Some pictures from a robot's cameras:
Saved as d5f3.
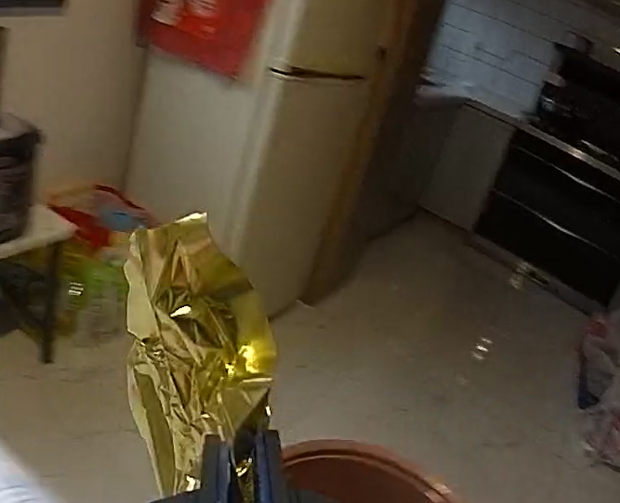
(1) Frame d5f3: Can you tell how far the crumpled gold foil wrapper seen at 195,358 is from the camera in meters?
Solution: 0.13 meters
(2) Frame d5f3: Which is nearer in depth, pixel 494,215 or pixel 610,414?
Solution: pixel 610,414
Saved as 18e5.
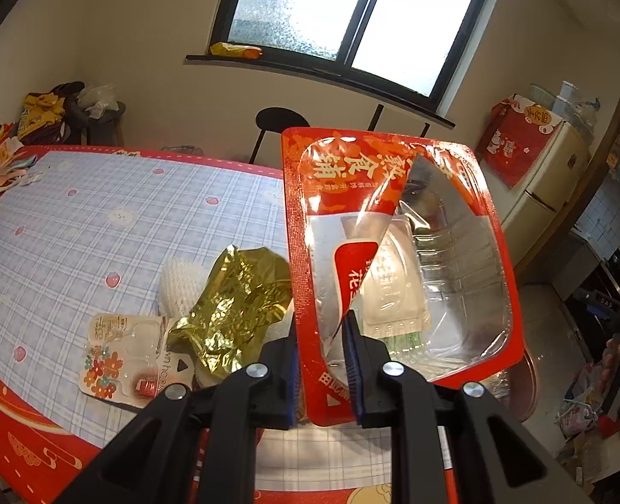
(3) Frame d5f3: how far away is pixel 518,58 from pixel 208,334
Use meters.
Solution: 3.61 meters
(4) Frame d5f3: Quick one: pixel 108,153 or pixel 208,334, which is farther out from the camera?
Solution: pixel 108,153
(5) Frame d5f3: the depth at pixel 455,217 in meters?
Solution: 3.21 meters
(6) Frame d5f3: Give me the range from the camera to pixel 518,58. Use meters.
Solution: 3.25 meters
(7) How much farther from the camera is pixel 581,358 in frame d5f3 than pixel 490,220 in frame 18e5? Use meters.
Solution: 2.13 meters
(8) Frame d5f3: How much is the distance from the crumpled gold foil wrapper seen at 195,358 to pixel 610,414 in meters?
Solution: 2.05 meters
